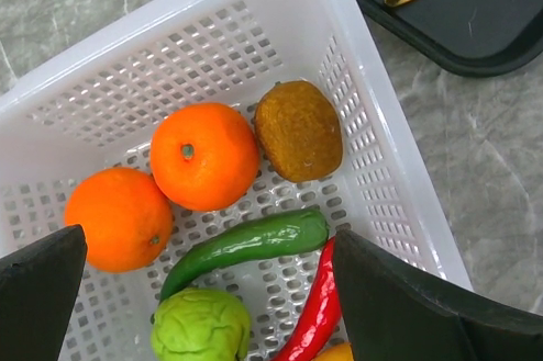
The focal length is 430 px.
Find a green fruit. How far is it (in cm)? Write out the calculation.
Position in the image: (201, 331)
Edges: (152, 332), (248, 346)
Size in the image = sqrt((248 - 152)^2 + (346 - 332)^2) = 97 px
Actual size ≈ 6.6 cm
Distance = focal length * actual size / size in the image = 430 * 6.6 / 97 = 29.3 cm
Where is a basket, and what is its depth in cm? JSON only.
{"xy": [245, 27], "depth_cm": 25.6}
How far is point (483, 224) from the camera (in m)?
0.28
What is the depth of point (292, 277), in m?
0.32
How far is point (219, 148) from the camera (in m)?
0.28
